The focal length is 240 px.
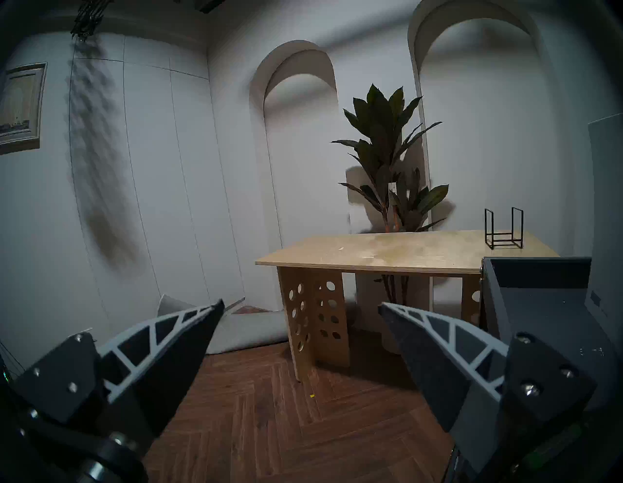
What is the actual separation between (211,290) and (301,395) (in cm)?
126.9

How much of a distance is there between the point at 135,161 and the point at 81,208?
0.49 m

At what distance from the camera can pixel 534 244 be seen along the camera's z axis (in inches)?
30.12

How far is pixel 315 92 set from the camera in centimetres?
173.2

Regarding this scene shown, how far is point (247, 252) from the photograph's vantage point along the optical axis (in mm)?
2262

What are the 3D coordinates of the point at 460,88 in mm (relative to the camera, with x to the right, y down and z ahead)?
(929, -913, 1236)

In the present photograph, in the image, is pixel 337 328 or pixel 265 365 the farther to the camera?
pixel 265 365

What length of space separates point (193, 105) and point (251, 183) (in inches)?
33.23

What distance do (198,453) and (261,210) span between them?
1.70 meters

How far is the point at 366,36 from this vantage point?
4.205ft

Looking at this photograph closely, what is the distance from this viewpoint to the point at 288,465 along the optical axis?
81.0 cm

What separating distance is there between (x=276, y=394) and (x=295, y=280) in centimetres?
63.8

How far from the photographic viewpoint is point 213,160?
2072 mm

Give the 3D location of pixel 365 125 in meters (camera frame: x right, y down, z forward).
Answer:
(0.304, -0.589, 1.173)

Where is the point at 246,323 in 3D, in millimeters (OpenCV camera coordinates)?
(-466, 646, 1807)

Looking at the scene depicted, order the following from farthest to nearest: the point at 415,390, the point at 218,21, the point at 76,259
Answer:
the point at 218,21, the point at 76,259, the point at 415,390

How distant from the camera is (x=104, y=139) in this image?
1308 mm

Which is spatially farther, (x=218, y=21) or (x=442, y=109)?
(x=218, y=21)

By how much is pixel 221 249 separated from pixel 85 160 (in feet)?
4.13

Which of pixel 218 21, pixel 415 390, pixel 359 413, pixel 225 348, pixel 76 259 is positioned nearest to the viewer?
pixel 359 413

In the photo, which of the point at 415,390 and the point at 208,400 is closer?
the point at 415,390

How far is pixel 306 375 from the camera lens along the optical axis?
1344 mm

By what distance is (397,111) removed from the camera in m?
1.12
